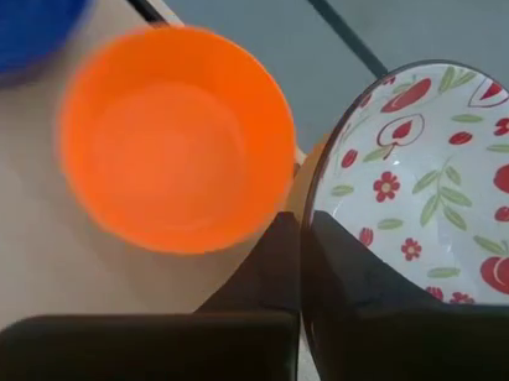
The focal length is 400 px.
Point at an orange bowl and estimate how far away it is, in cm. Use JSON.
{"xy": [177, 139], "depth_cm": 24.4}
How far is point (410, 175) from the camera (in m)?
0.144
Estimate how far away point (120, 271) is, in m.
0.224
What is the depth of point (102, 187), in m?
0.218
